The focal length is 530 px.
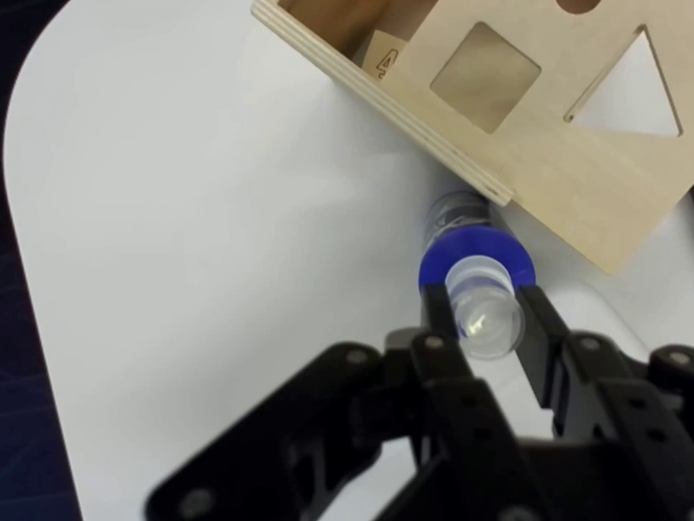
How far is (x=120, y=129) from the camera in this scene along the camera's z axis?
408 millimetres

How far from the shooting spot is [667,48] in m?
0.215

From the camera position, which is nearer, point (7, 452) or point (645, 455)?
point (645, 455)

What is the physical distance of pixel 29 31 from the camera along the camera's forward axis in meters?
1.223

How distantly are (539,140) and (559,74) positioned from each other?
2.8 centimetres

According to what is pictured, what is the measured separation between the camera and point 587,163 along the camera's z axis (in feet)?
0.744

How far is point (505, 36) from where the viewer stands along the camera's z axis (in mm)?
226

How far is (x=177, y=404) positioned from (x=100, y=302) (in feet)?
0.328

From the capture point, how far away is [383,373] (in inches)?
4.78

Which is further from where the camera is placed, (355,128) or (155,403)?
(155,403)

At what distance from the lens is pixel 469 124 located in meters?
0.234

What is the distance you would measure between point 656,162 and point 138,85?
34.8 cm

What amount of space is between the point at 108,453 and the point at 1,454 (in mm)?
1168

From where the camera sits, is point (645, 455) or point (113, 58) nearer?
point (645, 455)

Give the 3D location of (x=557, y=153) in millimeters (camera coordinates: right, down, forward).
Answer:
(93, -47, 228)

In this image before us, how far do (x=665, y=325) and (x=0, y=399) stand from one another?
147.8cm

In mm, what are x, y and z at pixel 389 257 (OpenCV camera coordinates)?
(31, -2, 381)

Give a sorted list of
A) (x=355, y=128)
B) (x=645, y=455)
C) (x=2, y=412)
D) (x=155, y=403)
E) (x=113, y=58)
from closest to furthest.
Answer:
(x=645, y=455) → (x=355, y=128) → (x=113, y=58) → (x=155, y=403) → (x=2, y=412)

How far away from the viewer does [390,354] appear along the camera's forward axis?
13.1cm

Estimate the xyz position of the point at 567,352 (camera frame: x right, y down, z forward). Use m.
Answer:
(0.052, 0.022, 0.121)

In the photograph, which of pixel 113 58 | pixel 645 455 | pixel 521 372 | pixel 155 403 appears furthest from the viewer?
pixel 155 403

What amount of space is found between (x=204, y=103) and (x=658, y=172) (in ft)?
0.997

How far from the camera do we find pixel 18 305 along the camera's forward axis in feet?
4.289
